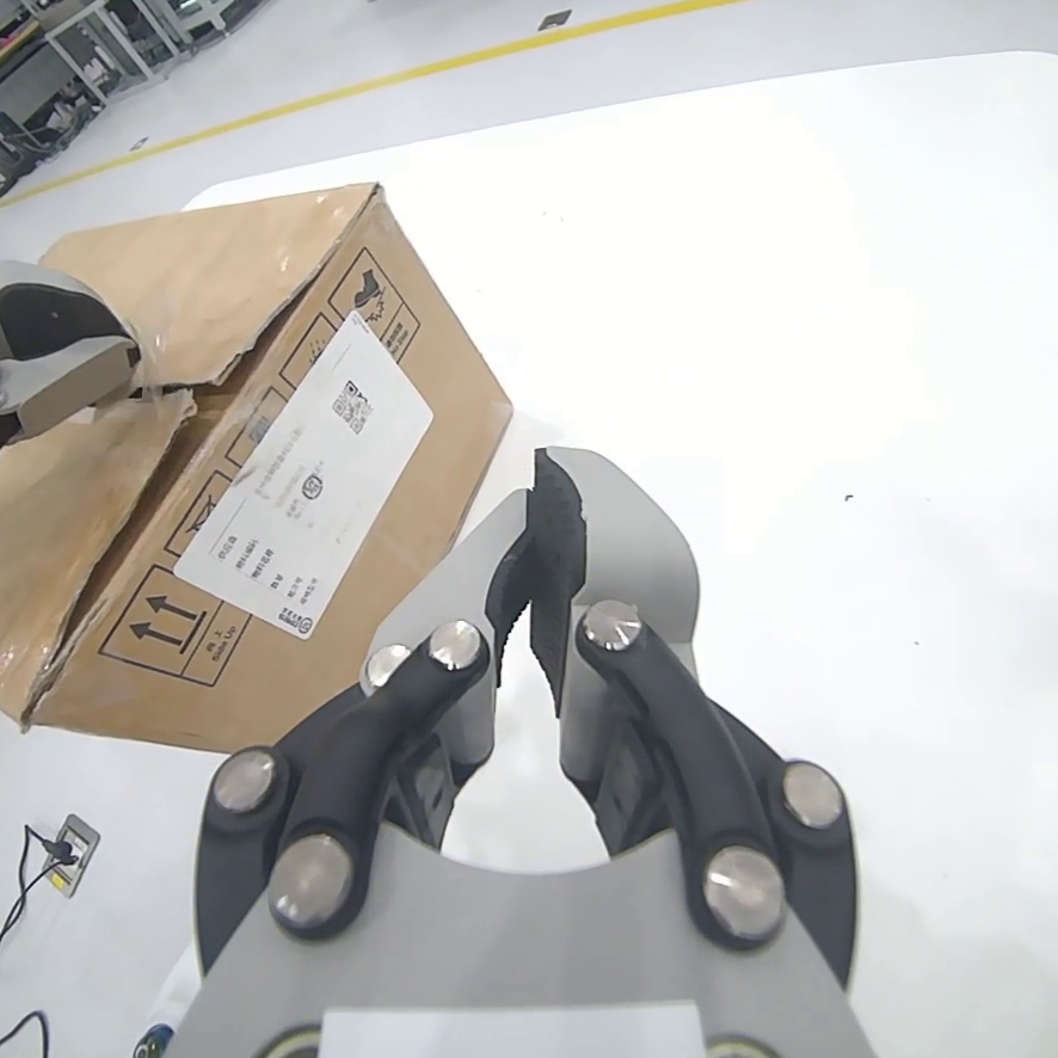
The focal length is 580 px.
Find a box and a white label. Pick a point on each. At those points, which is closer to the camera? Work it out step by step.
Box: at (50, 583), depth ≈ 18.7 cm
White label: at (278, 543), depth ≈ 22.8 cm
Compare the depths: 18.7 < 22.8
Closer to the camera: box
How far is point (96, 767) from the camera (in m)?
1.14
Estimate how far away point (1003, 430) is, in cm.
25.8
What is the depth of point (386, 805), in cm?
6.8
